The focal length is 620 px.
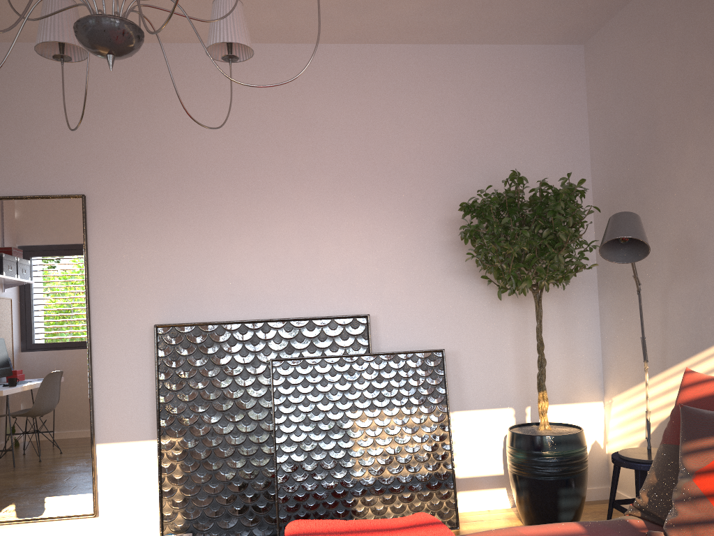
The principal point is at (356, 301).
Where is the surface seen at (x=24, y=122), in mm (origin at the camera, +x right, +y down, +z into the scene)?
(-1926, -1037, 3571)

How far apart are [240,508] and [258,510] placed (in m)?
0.10

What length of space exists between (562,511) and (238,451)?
181 centimetres

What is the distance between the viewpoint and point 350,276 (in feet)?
12.4

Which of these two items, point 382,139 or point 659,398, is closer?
point 659,398

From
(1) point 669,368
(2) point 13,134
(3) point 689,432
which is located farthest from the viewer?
(2) point 13,134

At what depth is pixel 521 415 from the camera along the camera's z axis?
12.7 feet

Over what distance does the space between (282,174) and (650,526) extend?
269 centimetres

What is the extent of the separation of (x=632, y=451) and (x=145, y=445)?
104 inches

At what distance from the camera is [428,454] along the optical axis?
3.55 m

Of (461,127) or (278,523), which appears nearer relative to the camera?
(278,523)

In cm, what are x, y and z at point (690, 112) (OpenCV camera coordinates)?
(162, -92, 299)

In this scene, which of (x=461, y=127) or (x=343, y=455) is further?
(x=461, y=127)

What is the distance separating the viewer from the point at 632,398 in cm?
361

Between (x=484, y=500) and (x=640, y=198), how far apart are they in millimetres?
2003

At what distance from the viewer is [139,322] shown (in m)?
3.61

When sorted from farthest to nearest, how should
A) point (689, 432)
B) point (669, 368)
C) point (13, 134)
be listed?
point (13, 134) → point (669, 368) → point (689, 432)

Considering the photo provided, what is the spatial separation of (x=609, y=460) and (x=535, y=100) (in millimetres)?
2332

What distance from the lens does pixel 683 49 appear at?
302 centimetres

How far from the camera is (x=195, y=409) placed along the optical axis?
3529 millimetres

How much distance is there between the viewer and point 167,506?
3465 mm

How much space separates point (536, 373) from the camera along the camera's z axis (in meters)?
3.89

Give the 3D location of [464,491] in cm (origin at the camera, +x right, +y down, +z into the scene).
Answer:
(66, 117, 381)
